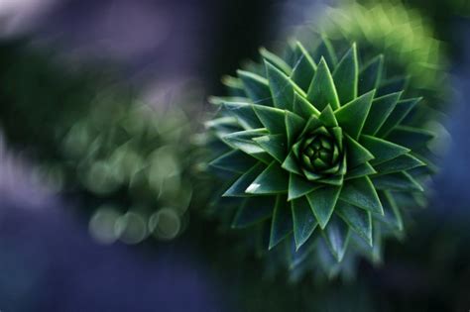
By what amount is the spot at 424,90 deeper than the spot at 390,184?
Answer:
7.6 centimeters
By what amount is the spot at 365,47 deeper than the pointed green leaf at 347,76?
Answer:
7.7 centimeters
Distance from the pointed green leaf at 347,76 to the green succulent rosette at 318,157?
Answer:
3.1 centimeters
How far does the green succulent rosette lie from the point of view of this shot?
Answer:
30.9 centimeters
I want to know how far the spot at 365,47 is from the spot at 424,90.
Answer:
3.2 centimeters
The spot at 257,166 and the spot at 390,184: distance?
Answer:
4.7 centimeters
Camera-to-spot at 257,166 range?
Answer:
31.4 centimeters
